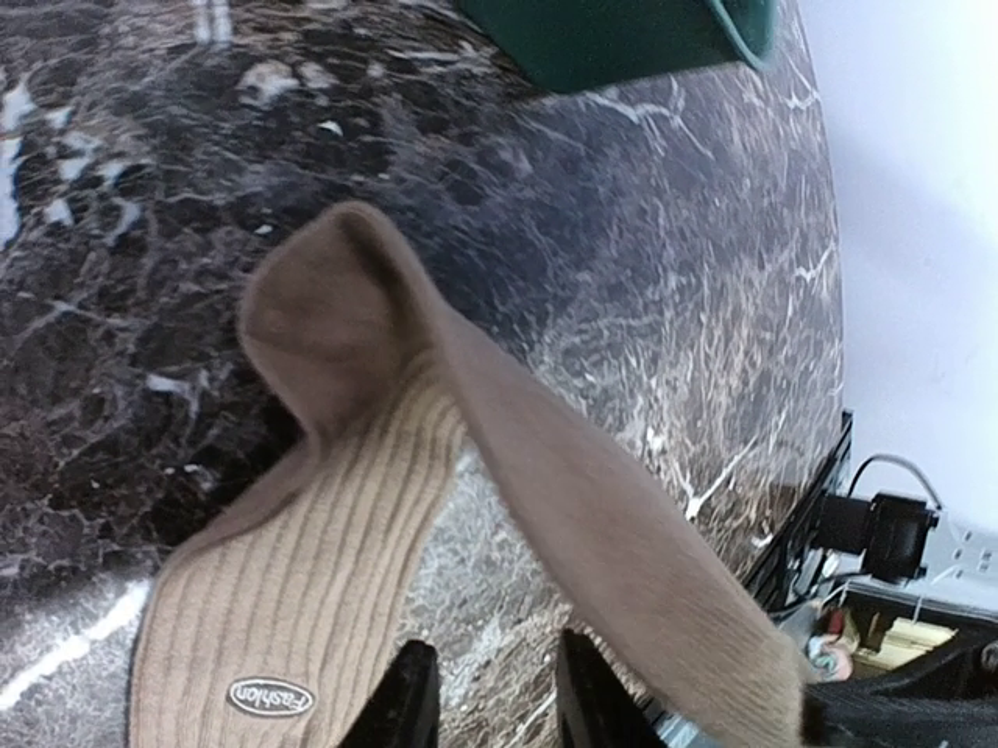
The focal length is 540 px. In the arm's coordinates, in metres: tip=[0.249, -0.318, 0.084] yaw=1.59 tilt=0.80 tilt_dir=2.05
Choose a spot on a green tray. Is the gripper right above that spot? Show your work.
Green tray: at (573, 45)
Going straight down, the gripper lands at: (331, 549)
Gap right in the image: about 0.070 m
Gap up in the image: about 0.155 m
Image right, in the arm's axes = (cos(yaw), sin(yaw)) = (cos(1.59), sin(1.59)) = (-0.019, 1.000)
Image up, in the arm's axes = (-sin(yaw), cos(yaw)) = (-1.000, -0.019)
Move = gap right * image right + gap up * image up = 0.070 * (-0.019, 1.000) + 0.155 * (-1.000, -0.019) = (-0.156, 0.067) m
Goal = tip + move = (0.249, -0.318) + (-0.156, 0.067) = (0.093, -0.251) m
Length of the move = sqrt((-0.156)^2 + 0.067^2) = 0.170 m
Lined up (within 0.02 m)? 0.170 >= 0.02, so no
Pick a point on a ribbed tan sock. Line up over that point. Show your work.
Ribbed tan sock: at (351, 334)
Going straight down, the gripper lands at: (331, 549)
Gap right in the image: about 0.007 m
Gap up in the image: about 0.062 m
Image right, in the arm's axes = (cos(yaw), sin(yaw)) = (cos(1.59), sin(1.59)) = (-0.019, 1.000)
Image up, in the arm's axes = (-sin(yaw), cos(yaw)) = (-1.000, -0.019)
Move = gap right * image right + gap up * image up = 0.007 * (-0.019, 1.000) + 0.062 * (-1.000, -0.019) = (-0.062, 0.006) m
Goal = tip + move = (0.249, -0.318) + (-0.062, 0.006) = (0.187, -0.312) m
Length of the move = sqrt((-0.062)^2 + 0.006^2) = 0.062 m
Already lined up (within 0.02 m)? 0.062 >= 0.02, so no
